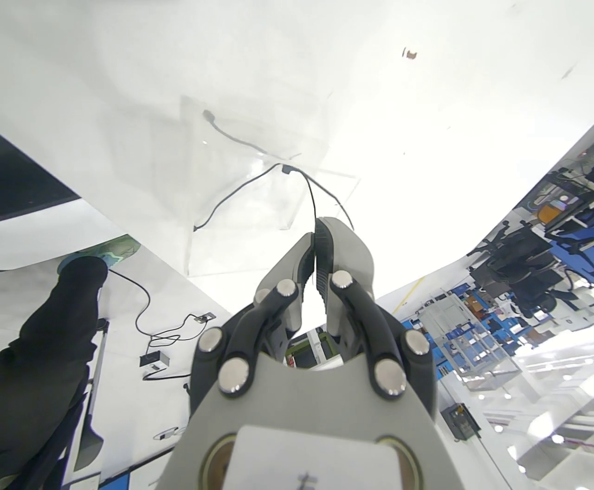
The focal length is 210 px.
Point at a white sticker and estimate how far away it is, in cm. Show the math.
Pixel: (267, 458)
Edge pixels: (231, 457), (397, 457)
Size in pixels = 397 - 231 = 166 px
Actual size: about 3.6 cm
Depth = focal length * actual size / size in pixels = 210 * 3.6 / 166 = 4.6 cm
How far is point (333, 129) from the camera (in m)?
0.147
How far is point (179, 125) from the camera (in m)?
0.109
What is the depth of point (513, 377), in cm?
435.7
